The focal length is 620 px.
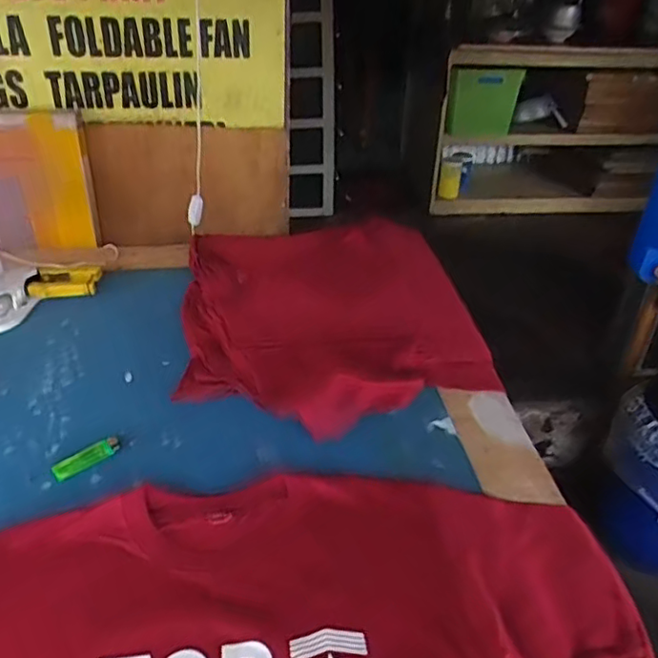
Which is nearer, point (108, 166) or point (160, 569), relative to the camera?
point (160, 569)

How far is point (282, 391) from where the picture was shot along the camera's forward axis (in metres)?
0.78

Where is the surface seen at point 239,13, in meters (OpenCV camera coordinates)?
(-0.151, -0.533, 1.051)

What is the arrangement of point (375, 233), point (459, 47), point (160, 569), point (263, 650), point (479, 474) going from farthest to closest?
point (459, 47) → point (375, 233) → point (479, 474) → point (160, 569) → point (263, 650)

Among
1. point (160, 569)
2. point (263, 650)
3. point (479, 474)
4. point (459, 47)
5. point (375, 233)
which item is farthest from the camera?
point (459, 47)

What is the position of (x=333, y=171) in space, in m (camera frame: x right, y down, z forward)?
(0.016, -0.595, 2.346)

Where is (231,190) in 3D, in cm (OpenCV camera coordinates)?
(-19.2, -27.3, 122.5)

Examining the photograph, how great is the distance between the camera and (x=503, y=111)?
2093 millimetres

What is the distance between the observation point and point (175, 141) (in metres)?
1.16

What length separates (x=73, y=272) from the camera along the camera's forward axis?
1018mm

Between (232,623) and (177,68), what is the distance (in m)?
0.90

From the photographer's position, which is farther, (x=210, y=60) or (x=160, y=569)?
(x=210, y=60)

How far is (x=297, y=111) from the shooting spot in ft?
7.37

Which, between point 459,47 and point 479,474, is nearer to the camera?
point 479,474

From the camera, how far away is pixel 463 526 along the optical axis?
65.7cm

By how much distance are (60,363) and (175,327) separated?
6.54 inches

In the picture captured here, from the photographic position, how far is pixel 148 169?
1176mm

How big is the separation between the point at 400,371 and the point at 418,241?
0.29m

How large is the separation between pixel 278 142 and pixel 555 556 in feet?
2.84

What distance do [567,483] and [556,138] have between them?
1.20 metres

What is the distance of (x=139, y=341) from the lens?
0.91 meters

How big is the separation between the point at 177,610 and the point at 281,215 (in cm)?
85.6

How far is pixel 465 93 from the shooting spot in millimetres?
2085
